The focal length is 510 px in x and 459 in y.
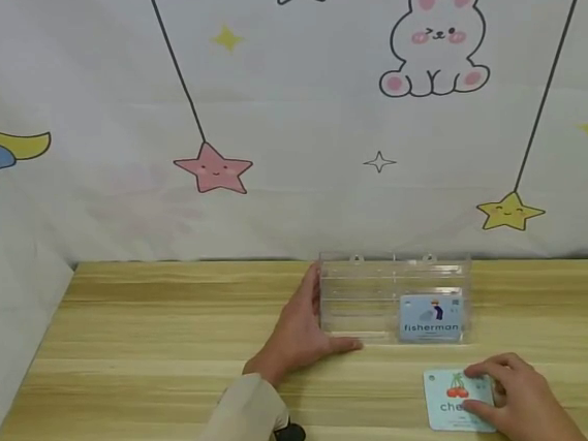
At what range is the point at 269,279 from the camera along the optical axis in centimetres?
79.3

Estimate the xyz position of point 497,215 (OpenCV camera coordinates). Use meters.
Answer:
(0.289, -0.007, 0.710)

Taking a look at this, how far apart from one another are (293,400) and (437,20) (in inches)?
20.52

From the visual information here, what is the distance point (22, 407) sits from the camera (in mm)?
671

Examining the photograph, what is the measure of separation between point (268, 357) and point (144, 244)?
1.014ft

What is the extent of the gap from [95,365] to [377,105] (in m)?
0.535

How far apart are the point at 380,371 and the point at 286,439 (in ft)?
0.537

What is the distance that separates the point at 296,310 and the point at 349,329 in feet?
0.302

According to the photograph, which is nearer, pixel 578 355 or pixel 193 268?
pixel 578 355

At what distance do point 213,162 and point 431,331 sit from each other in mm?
379

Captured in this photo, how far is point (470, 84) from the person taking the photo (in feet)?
1.798

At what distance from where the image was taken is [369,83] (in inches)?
21.75

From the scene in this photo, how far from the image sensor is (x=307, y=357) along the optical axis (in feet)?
2.059

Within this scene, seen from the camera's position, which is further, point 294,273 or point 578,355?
point 294,273

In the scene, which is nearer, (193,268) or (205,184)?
(205,184)

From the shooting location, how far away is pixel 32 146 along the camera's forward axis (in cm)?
64.4

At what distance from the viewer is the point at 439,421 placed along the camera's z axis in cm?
60.9

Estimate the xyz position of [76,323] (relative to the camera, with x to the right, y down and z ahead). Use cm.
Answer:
(-32.0, 16.8, 75.9)

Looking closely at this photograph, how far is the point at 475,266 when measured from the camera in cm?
77.1

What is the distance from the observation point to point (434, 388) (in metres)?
0.638

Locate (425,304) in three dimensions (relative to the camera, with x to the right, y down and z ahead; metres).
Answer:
(0.170, 0.120, 0.653)
